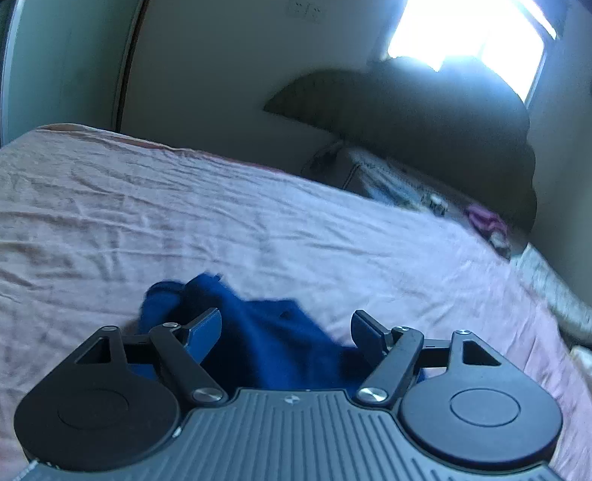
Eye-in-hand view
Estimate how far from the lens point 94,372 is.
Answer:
5.7cm
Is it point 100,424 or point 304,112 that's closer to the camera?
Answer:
Point 100,424
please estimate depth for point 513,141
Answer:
124.5cm
